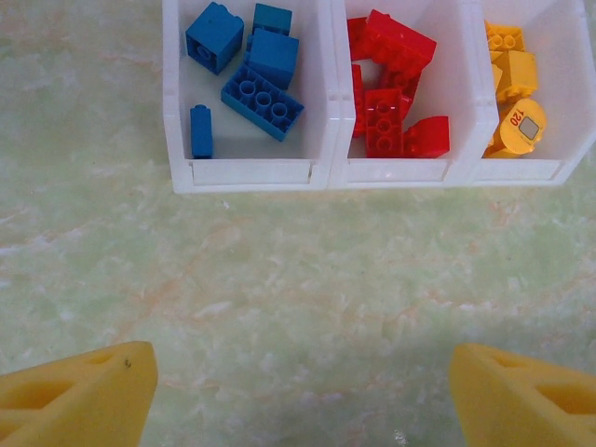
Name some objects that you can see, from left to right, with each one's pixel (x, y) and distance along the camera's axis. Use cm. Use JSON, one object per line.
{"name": "blue toy brick", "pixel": [201, 126], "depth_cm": 28.3}
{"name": "blue toy brick", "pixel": [216, 35], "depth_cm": 29.7}
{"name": "white plastic bin", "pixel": [247, 158], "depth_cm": 27.6}
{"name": "blue toy brick", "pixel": [250, 94], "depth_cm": 31.5}
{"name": "blue toy brick", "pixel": [269, 18], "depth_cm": 30.9}
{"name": "blue toy brick", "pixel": [274, 56], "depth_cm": 30.5}
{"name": "red toy brick", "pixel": [356, 26], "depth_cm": 33.5}
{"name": "red toy brick", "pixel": [359, 128], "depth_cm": 32.3}
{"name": "red toy brick", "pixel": [384, 120], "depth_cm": 32.4}
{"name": "red toy brick", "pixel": [388, 42], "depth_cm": 30.6}
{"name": "red toy brick", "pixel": [389, 79], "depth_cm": 34.1}
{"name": "red toy brick", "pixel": [429, 138], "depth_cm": 31.6}
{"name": "white plastic bin", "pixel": [454, 85], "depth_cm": 30.7}
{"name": "yellow toy brick", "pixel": [497, 72], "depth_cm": 35.2}
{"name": "yellow toy brick", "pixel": [499, 37], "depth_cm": 37.3}
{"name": "yellow toy brick", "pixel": [520, 79], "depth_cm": 35.8}
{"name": "yellow toy brick", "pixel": [522, 125], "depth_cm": 35.0}
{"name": "white plastic bin", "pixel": [556, 31], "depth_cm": 34.5}

